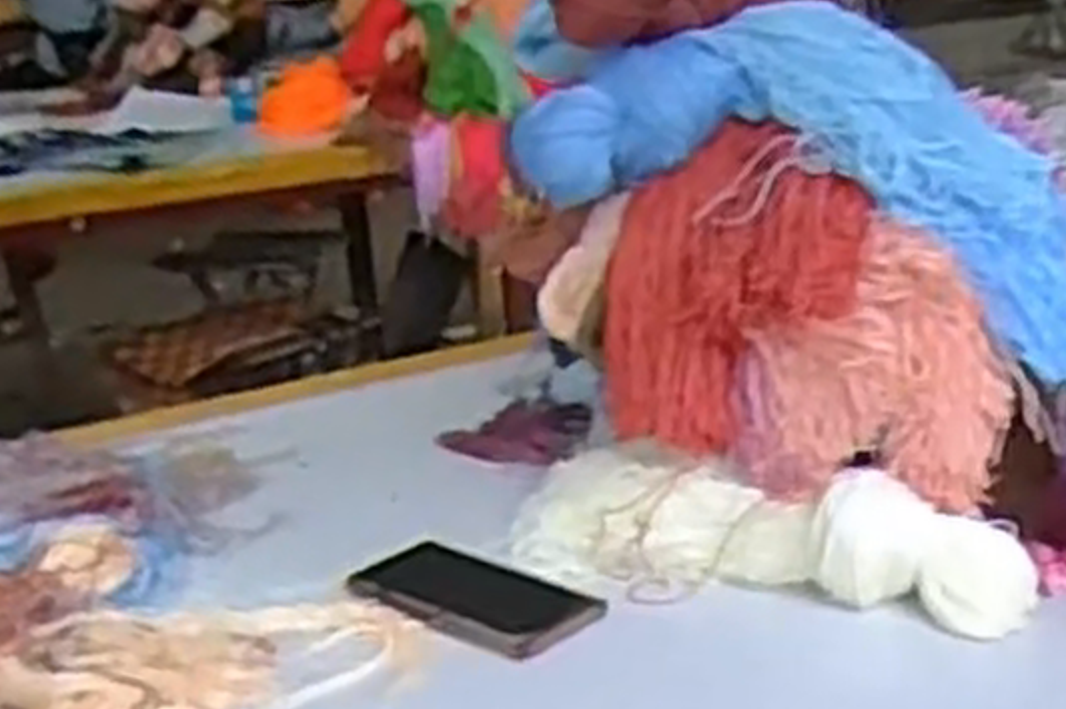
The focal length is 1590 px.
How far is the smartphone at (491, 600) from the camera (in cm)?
99.3
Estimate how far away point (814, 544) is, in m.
0.98
